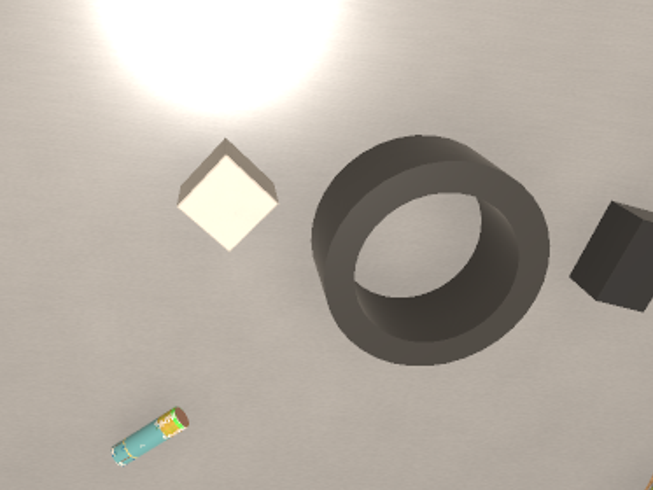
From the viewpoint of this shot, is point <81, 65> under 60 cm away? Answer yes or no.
Yes
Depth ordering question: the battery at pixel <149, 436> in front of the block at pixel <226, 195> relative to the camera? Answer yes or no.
No
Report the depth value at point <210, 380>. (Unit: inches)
I'd say 14.4 in.
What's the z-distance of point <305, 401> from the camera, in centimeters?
Point <305, 401> sits about 38.0 cm away.
